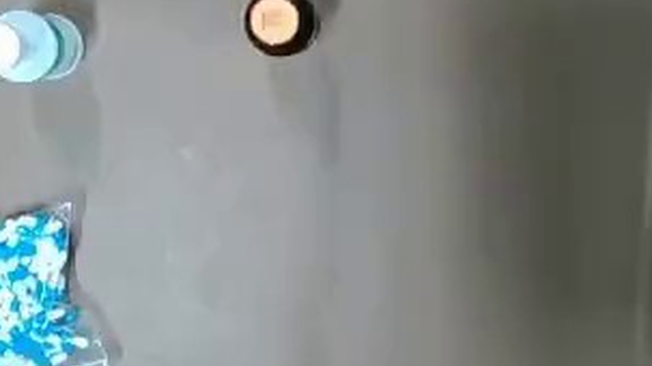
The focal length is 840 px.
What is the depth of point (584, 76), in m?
0.595
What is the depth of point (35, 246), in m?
0.600
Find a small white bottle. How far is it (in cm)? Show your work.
Position in the image: (24, 48)
Edges: (27, 11), (27, 80)
Size in the image = 80 - 11 = 69 px
Real size ≈ 4.4 cm
Distance = focal length × real size / size in the image = 840 × 4.4 / 69 = 53.6 cm
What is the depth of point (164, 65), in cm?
60.0
